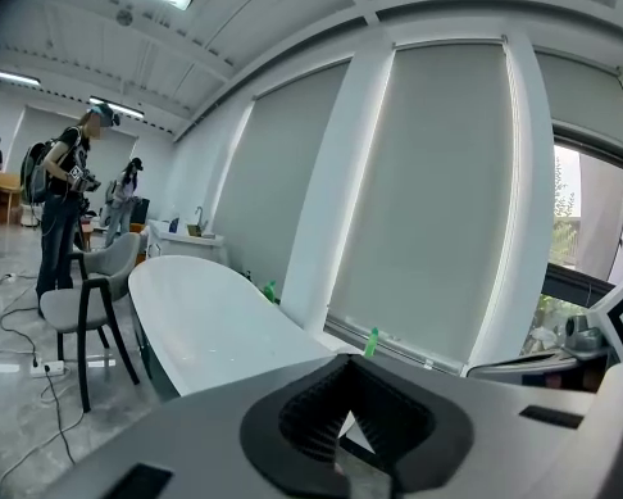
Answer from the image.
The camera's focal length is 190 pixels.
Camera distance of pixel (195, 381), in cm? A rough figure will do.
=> 84
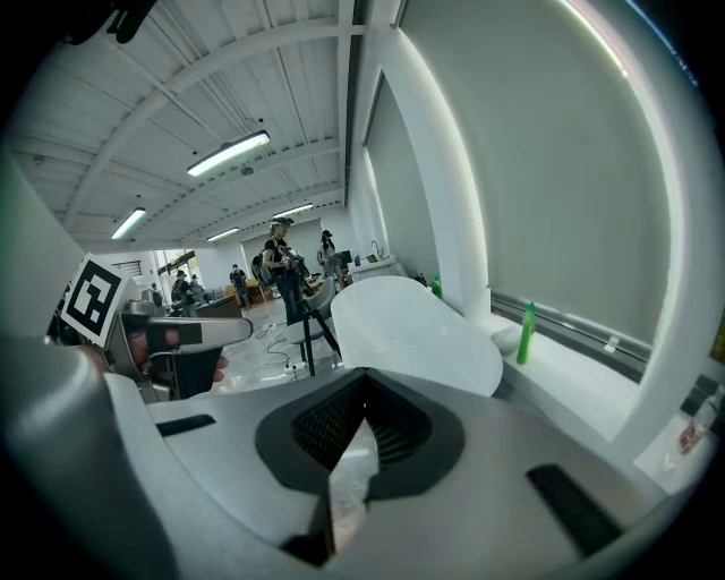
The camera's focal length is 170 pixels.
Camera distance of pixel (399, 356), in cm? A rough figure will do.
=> 123
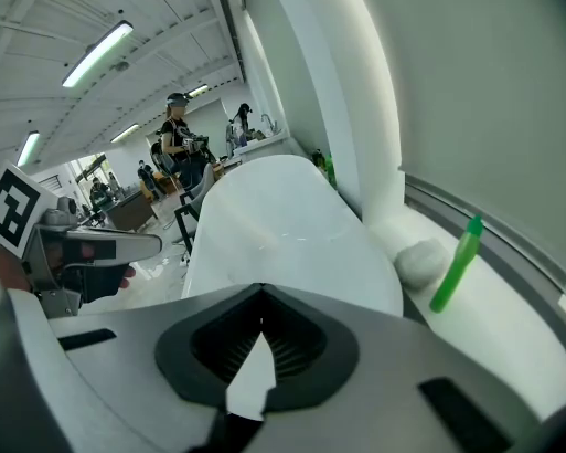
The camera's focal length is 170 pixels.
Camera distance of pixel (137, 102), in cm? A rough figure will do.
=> 248
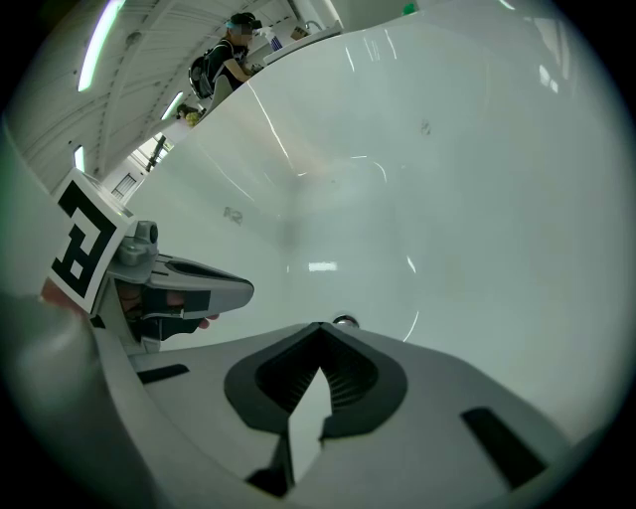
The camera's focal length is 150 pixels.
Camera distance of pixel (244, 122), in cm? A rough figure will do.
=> 48
